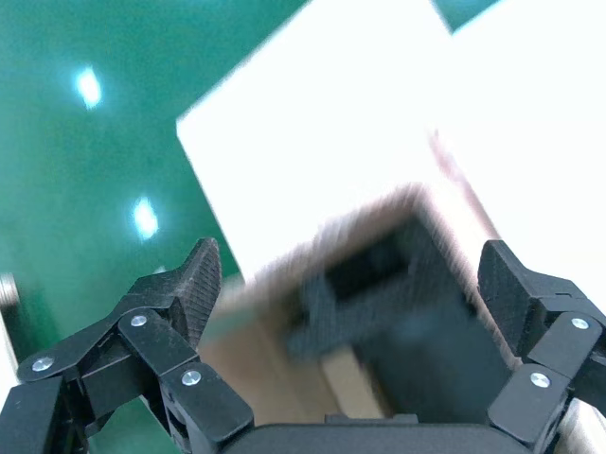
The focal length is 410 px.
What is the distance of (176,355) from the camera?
0.309 ft

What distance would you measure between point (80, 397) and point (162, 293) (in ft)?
0.115

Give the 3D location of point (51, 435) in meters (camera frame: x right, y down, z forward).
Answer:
(-0.046, 0.038, 0.077)

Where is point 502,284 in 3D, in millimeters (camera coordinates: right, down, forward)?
(67, 19, 135)

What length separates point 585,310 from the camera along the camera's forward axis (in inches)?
4.26

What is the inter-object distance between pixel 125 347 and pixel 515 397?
0.295 feet

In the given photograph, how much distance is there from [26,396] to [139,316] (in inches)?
1.19

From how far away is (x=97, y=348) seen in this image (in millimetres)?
102

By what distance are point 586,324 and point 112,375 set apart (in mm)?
118

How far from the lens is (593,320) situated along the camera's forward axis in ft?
0.330

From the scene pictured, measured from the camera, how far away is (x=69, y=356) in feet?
0.319

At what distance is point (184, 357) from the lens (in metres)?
0.093

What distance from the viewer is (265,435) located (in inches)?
2.76

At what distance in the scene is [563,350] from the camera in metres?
0.090

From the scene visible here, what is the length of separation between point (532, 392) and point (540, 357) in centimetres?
1.4

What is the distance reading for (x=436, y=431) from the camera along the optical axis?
69 millimetres

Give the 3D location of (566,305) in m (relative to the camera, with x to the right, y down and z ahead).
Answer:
(0.074, 0.022, 0.111)
